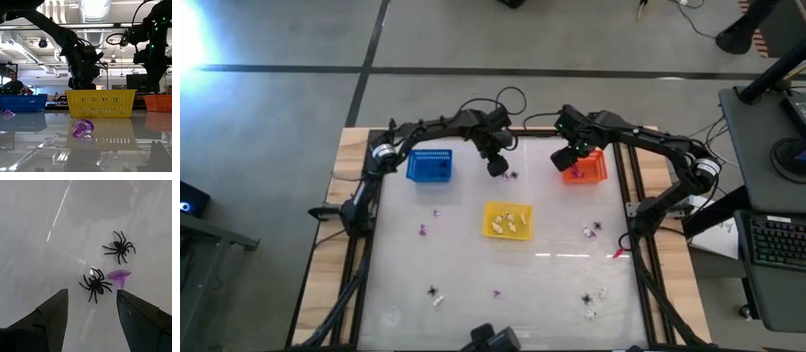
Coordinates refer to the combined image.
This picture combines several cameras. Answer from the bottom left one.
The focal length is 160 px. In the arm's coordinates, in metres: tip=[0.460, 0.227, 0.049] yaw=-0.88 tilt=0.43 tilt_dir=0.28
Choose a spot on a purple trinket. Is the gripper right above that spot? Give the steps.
Purple trinket: at (119, 275)
Going straight down, the gripper lands at: (81, 290)
Error right in the image ≈ 0.039 m
Error up in the image ≈ 0.014 m
Image right, in the arm's axes = (cos(yaw), sin(yaw)) = (cos(-0.88), sin(-0.88)) = (0.637, -0.771)
Image up, in the arm's axes = (-sin(yaw), cos(yaw)) = (0.771, 0.637)
Move = error right × image right + error up × image up = 0.039 × (0.637, -0.771) + 0.014 × (0.771, 0.637) = (0.036, -0.021) m
Goal = tip + move = (0.460, 0.227) + (0.036, -0.021) = (0.496, 0.206) m
Length of the move = √(0.036² + (-0.021)²) = 0.042 m
Lined up (within 0.02 m)? 0.042 ≥ 0.02, so no
